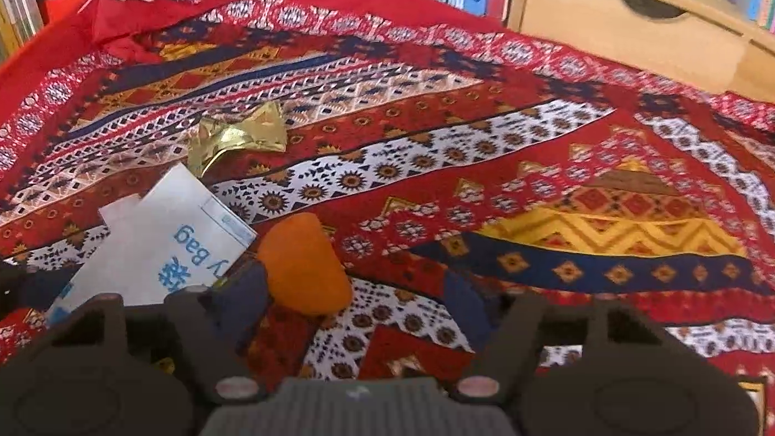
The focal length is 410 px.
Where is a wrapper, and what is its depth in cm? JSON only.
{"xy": [242, 138], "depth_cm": 24.3}
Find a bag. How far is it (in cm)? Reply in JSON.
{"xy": [170, 243], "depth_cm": 19.1}
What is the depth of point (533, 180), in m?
0.24
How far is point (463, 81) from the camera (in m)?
0.31
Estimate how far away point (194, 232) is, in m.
0.20
